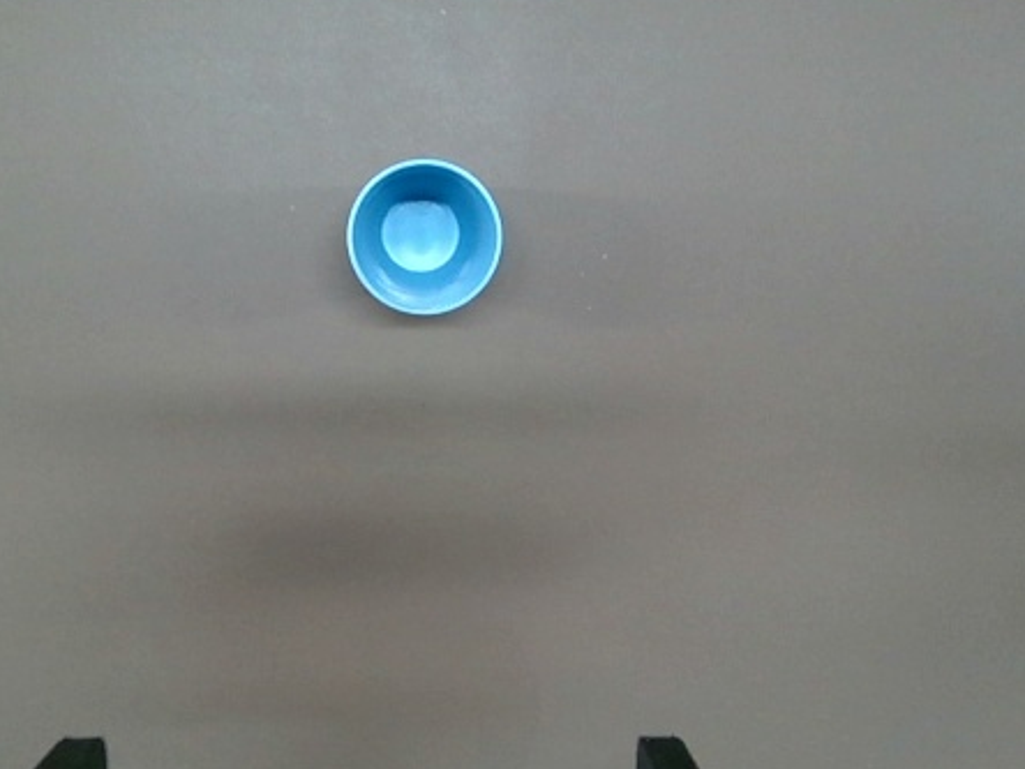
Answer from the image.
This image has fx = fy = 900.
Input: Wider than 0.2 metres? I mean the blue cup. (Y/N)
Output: N.
